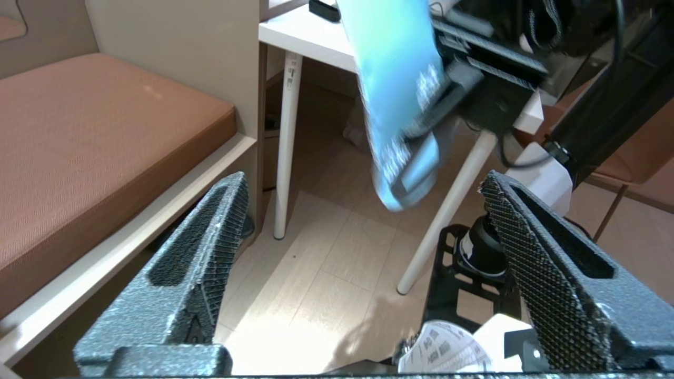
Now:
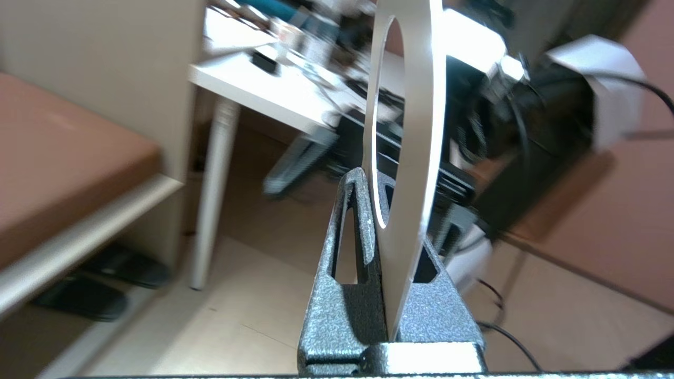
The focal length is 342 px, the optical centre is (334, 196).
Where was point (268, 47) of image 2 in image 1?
out of view
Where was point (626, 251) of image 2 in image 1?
out of view
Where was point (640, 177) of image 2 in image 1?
out of view
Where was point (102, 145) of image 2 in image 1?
[188, 110]
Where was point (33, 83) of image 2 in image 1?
[126, 60]
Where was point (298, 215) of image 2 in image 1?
[366, 167]
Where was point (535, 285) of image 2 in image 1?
[631, 231]
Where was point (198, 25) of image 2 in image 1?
out of view
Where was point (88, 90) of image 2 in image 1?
[169, 60]
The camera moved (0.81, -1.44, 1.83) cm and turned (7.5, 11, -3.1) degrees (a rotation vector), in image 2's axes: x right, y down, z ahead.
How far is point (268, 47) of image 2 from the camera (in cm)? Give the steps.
Same point in image 1: out of view, so can't triangulate
Estimated depth ≈ 94.0 cm
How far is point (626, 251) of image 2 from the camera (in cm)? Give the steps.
Same point in image 1: out of view, so can't triangulate
Estimated depth ≈ 195.0 cm
